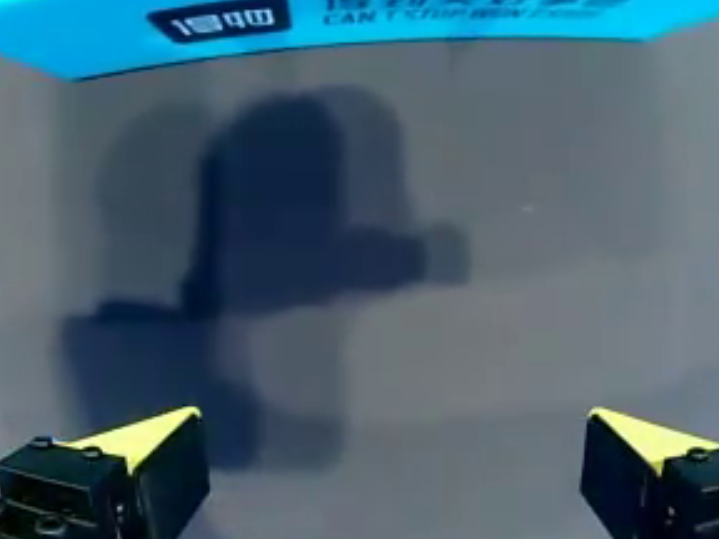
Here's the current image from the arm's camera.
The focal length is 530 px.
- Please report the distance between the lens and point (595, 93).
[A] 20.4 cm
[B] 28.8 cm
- [B] 28.8 cm
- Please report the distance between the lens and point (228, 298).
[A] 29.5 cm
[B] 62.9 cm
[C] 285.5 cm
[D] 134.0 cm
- [A] 29.5 cm
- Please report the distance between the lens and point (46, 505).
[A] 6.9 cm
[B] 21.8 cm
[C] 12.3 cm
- [A] 6.9 cm
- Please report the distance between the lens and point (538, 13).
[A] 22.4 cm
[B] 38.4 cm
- [A] 22.4 cm
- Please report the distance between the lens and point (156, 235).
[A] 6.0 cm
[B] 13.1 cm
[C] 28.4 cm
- [C] 28.4 cm
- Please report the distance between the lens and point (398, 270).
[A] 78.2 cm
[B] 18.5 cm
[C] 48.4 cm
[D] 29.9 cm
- [D] 29.9 cm
